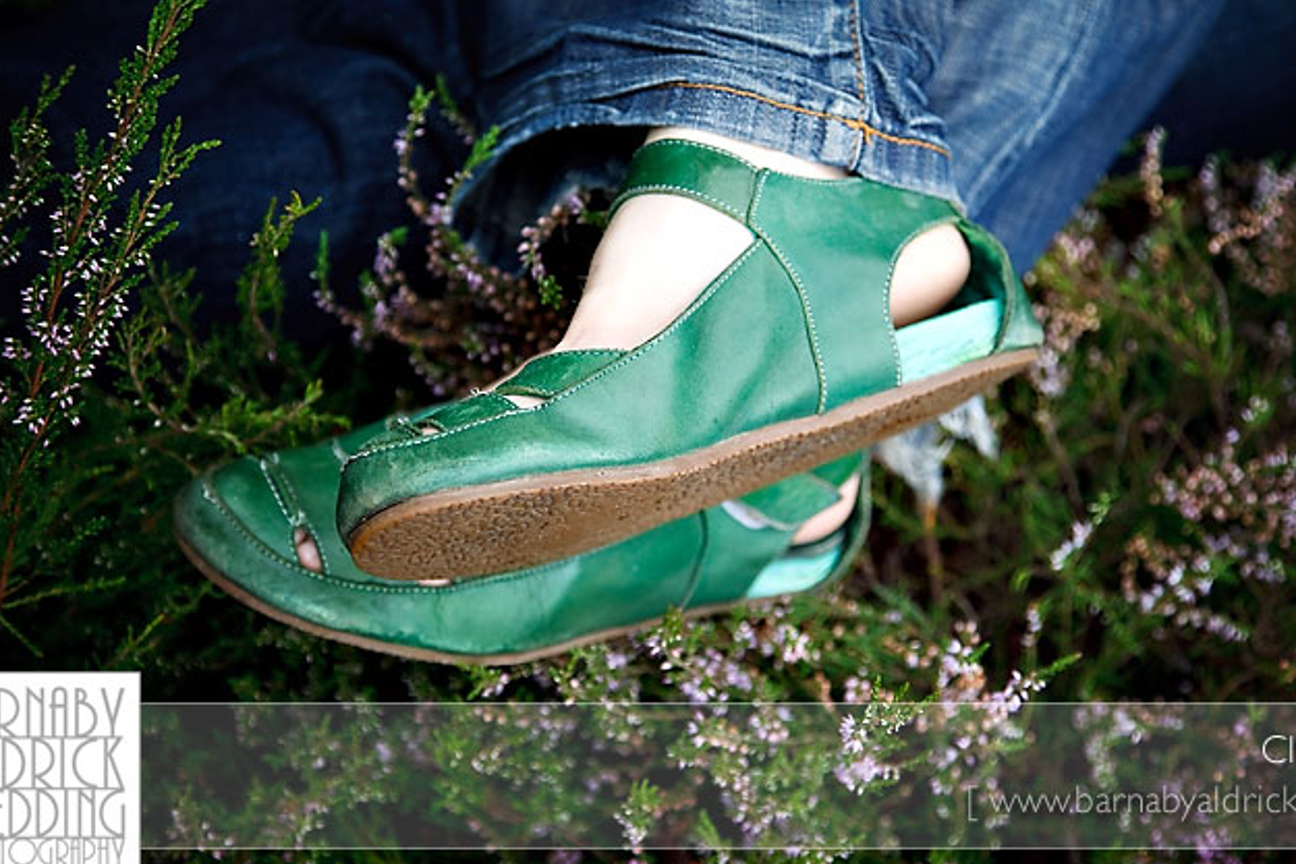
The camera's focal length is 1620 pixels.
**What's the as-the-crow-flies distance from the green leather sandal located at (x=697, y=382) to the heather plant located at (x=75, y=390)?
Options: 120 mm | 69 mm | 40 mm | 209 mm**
209 mm

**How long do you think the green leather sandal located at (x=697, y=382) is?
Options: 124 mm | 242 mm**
242 mm

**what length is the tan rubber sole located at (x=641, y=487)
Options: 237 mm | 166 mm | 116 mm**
237 mm

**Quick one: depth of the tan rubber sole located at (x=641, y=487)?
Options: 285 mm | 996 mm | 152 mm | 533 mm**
533 mm

